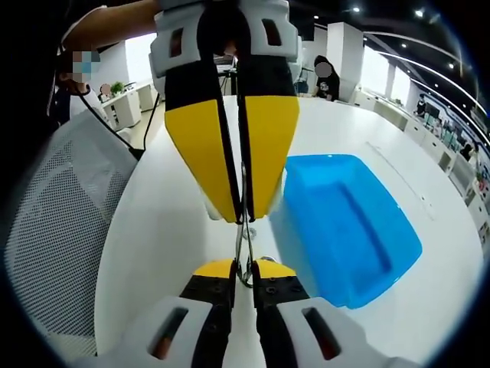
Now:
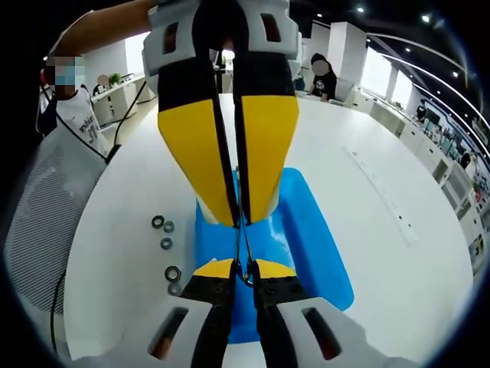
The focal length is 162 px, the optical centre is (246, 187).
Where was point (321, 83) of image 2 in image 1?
[325, 84]
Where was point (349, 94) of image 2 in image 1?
[352, 94]
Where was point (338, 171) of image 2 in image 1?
[371, 161]
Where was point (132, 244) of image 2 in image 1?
[201, 240]
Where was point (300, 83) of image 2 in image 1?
[303, 86]
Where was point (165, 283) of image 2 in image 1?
hidden
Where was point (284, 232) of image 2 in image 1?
[352, 210]
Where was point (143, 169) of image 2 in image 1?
hidden
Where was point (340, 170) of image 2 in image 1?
[372, 161]
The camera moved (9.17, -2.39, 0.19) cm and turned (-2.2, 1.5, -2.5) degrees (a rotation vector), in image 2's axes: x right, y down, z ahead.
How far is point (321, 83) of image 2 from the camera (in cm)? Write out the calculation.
Match in image 1: (325, 84)
Lens distortion: too large to triangulate
Depth by eye ≈ 160.6 cm
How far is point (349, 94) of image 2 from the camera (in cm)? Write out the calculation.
Match in image 1: (352, 94)
Lens distortion: too large to triangulate
Depth by eye ≈ 164.8 cm
